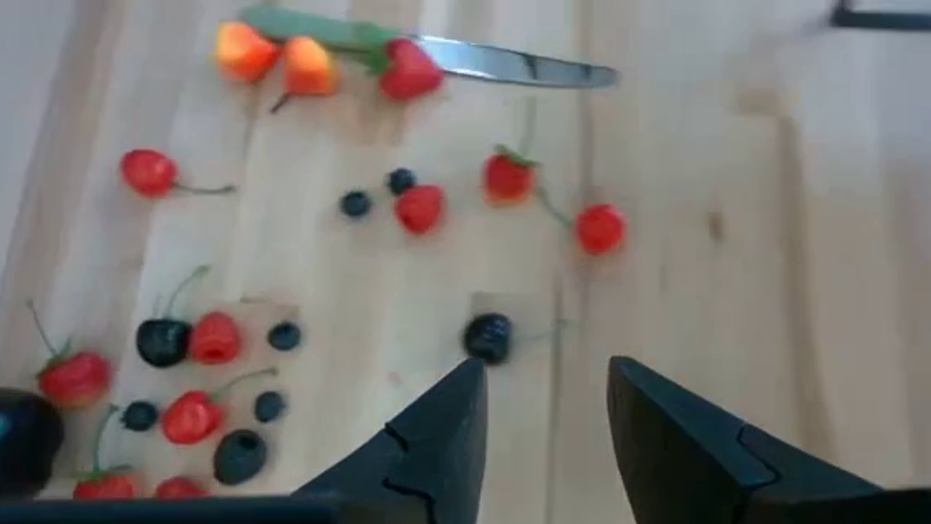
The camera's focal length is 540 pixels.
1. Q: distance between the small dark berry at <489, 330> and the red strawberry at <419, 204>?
7 centimeters
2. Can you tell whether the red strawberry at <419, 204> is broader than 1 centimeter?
Yes
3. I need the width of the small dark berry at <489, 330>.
2 centimeters
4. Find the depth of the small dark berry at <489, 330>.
26 centimeters
